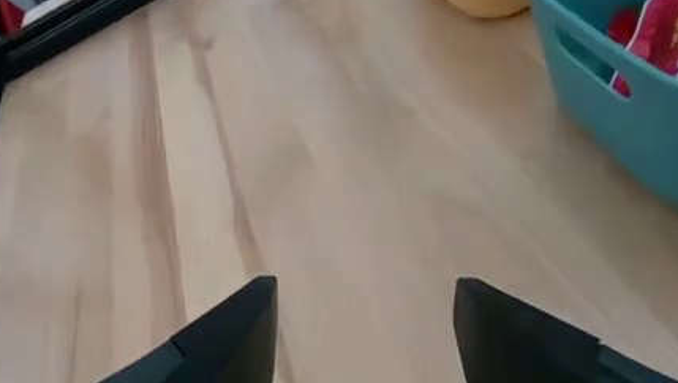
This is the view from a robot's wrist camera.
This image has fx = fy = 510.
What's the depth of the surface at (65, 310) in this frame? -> about 11.9 in
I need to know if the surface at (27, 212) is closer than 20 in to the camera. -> yes
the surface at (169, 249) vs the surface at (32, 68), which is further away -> the surface at (32, 68)
